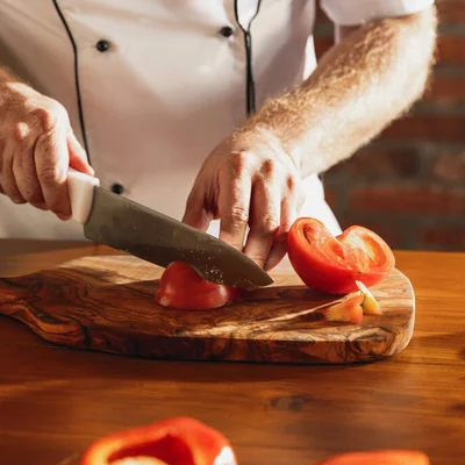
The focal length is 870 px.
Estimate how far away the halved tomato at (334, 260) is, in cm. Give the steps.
Edges: (287, 245), (395, 264)
Physical size ~ 13.5 cm
Size in the image = sqrt((395 - 287)**2 + (264 - 245)**2) = 110 px
Depth = focal length * physical size / size in the image = 870 * 13.5 / 110 = 106.8 cm
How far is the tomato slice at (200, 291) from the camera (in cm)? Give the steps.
Edges: (165, 269), (229, 302)
Physical size ~ 8.5 cm
Size in the image = sqrt((229 - 165)**2 + (302 - 269)**2) = 72 px
Depth = focal length * physical size / size in the image = 870 * 8.5 / 72 = 102.7 cm
